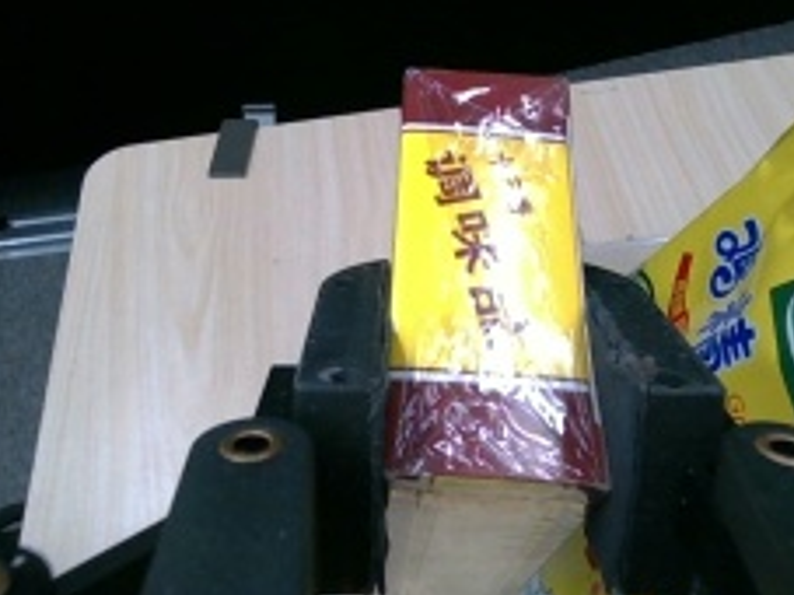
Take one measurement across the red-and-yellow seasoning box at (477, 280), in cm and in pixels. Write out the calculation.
Physical size ≈ 2.3 cm
Edge pixels: (393, 280), (582, 280)
Size in the image = 582 − 393 = 189 px
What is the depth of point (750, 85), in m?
0.440
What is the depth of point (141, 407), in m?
0.344
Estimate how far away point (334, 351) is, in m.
0.079
